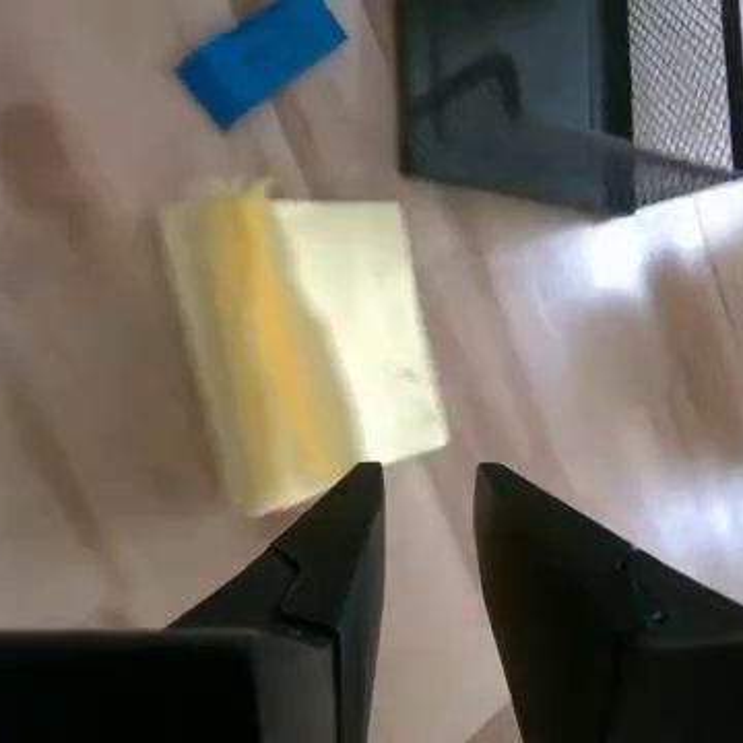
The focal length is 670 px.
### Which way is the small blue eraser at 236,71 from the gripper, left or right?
It's left for the small blue eraser at 236,71.

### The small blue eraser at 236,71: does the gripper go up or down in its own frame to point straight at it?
It's up.

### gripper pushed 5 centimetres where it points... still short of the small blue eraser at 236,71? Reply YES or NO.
YES.

